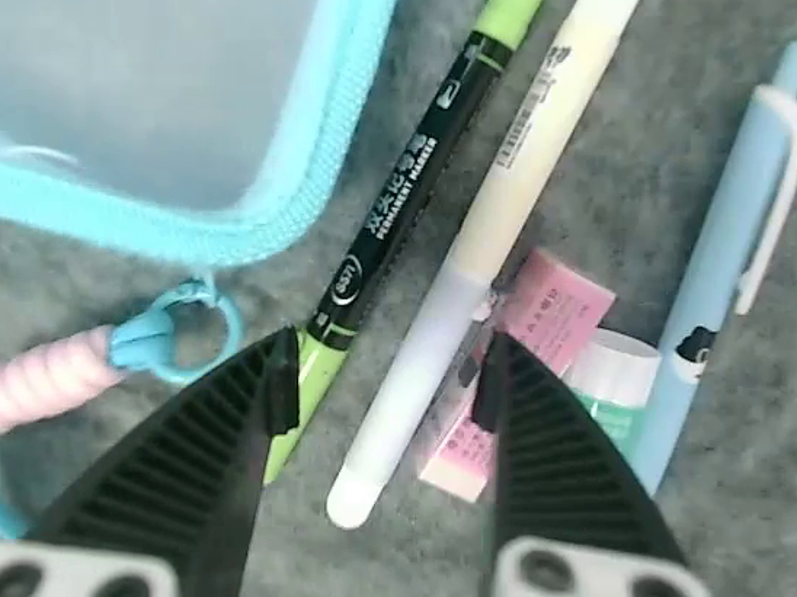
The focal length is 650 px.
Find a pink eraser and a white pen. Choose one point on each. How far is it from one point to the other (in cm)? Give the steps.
Pink eraser: pixel (553, 313), depth: about 14.3 cm
White pen: pixel (585, 44), depth: about 13.9 cm
Gap in the image plane: about 5.8 cm
Depth gap = 14.3 - 13.9 = 0.4 cm
Total distance = sqrt(gap in the image plane^2 + depth gap^2) = sqrt(5.8^2 + 0.4^2) = 5.8 cm
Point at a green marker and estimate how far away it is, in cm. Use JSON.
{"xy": [514, 2], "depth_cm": 13.8}
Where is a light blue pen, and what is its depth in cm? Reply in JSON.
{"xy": [759, 179], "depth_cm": 14.7}
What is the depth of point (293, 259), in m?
0.154
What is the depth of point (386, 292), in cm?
15.6
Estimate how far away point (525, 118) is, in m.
0.144
